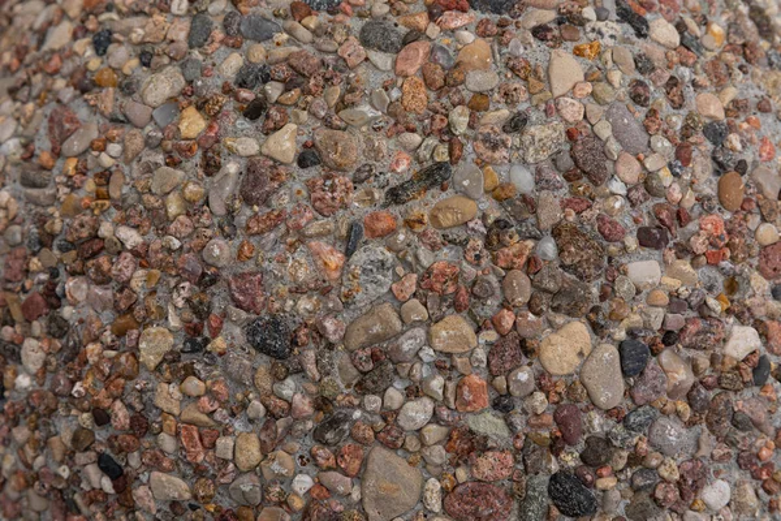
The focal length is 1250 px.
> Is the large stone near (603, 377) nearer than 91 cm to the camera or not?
Yes.
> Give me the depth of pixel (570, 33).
Approx. 43.8 cm.
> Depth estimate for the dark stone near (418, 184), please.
Approx. 41.6 cm.
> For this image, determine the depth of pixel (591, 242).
Approx. 41.7 cm.
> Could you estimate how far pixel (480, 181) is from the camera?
Approx. 41.7 cm.
